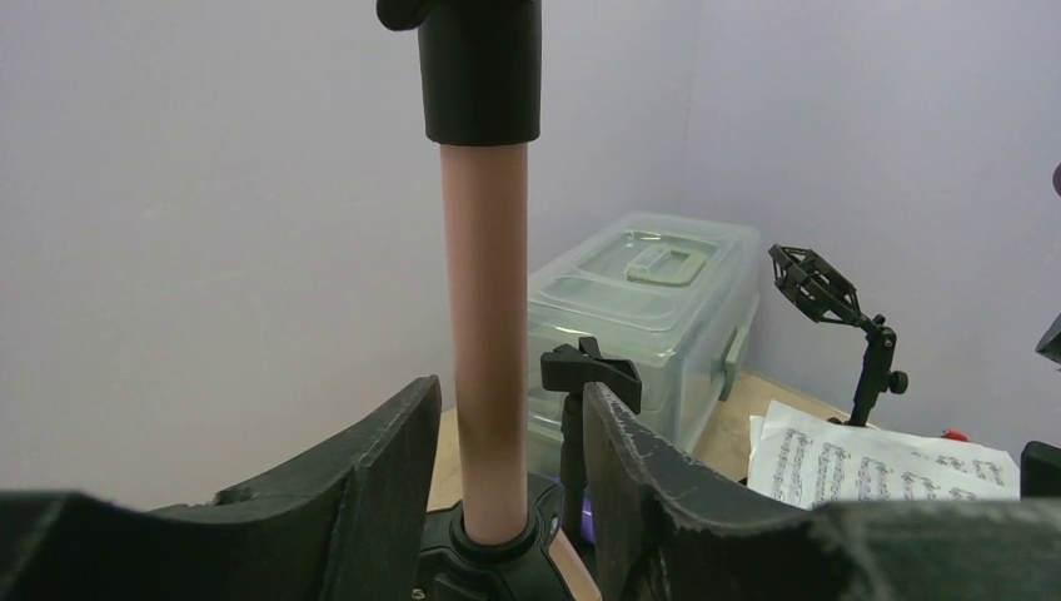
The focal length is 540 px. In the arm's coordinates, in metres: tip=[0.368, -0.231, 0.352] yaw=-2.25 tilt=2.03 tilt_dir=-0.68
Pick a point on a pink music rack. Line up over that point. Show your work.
Pink music rack: pixel (486, 276)
Spot straight below the gripper: (513, 488)
Error right in the picture ≈ -0.004 m
Error up in the picture ≈ -0.016 m, ignoring height (the point only appears above the landing spot because of the viewpoint)
Picture right, in the arm's axes = (cos(yaw), sin(yaw)) = (cos(-2.25), sin(-2.25)) = (-0.628, -0.778)
Picture up, in the arm's axes = (-sin(yaw), cos(yaw)) = (0.778, -0.628)
Move = error right * picture right + error up * picture up = -0.004 * (-0.628, -0.778) + (-0.016) * (0.778, -0.628) = (-0.010, 0.013) m
Goal = tip + move = (0.368, -0.231) + (-0.010, 0.013) = (0.358, -0.218) m
Distance to move = sqrt((-0.010)^2 + 0.013^2) = 0.016 m
Already lined up (within 0.02 m)? 0.016 < 0.02, so yes
